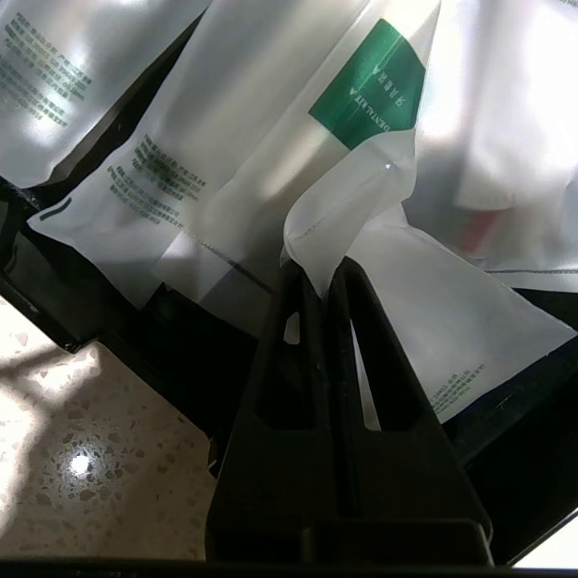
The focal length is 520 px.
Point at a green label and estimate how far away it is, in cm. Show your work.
Pixel: (367, 105)
Edges: (342, 142), (413, 50)
Apparent size = √((413 - 342)² + (142 - 50)²) = 116 px
Actual size ≈ 2.8 cm
Distance = focal length · actual size / apparent size = 520 · 2.8 / 116 = 12.6 cm
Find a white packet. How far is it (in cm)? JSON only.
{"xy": [53, 57], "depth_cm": 13.1}
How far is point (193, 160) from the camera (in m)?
0.136
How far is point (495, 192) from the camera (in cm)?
13.9
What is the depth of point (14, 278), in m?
0.121
